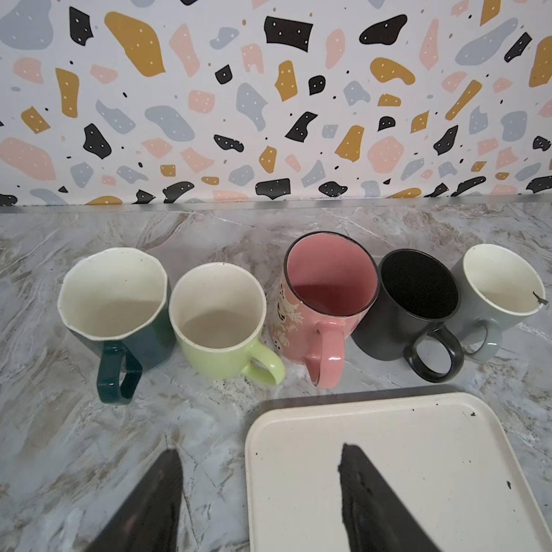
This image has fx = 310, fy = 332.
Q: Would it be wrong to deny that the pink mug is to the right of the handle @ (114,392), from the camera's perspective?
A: yes
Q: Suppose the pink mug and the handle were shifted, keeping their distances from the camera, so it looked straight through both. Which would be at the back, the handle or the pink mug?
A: the pink mug
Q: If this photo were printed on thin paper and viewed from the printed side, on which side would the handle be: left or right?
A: left
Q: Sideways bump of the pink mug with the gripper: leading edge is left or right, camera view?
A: right
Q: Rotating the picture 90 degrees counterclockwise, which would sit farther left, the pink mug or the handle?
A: the pink mug
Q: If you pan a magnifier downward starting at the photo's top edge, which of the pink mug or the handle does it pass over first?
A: the pink mug
